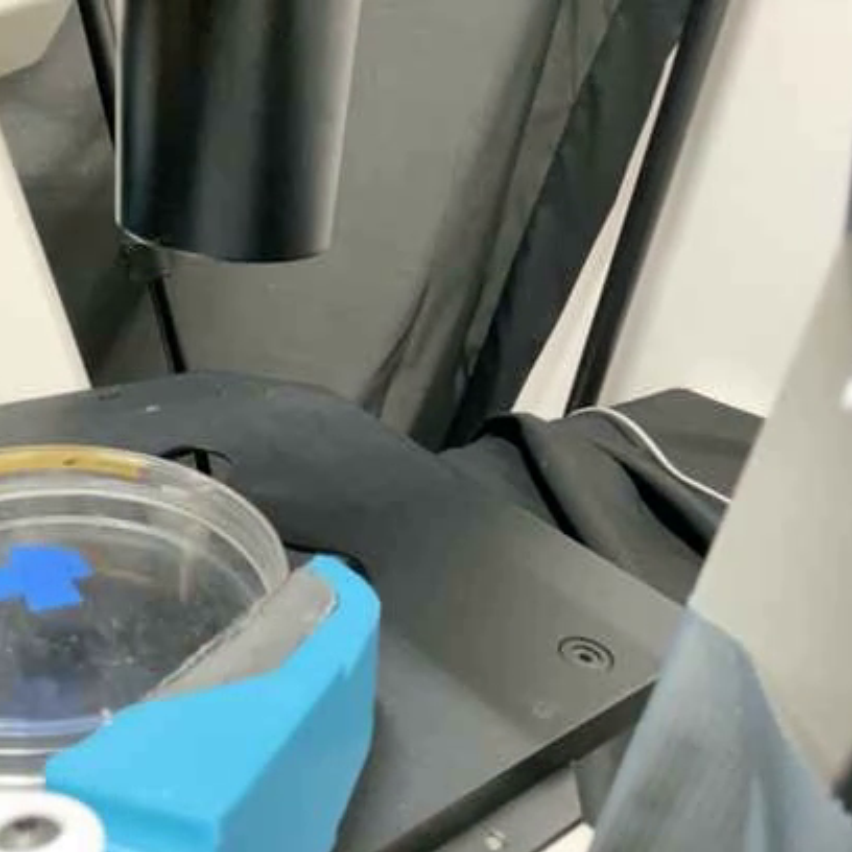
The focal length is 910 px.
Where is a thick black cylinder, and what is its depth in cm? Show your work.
Pixel: (234, 126)
Edge pixels: (109, 131), (343, 131)
Span in the image = 343 − 109 = 234 px
Actual span ≈ 4.7 cm
Distance = focal length × actual span / span in the image = 910 × 4.7 / 234 = 18.3 cm
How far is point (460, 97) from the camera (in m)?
0.89
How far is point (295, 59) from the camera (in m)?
0.17
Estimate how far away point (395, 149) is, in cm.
88.9
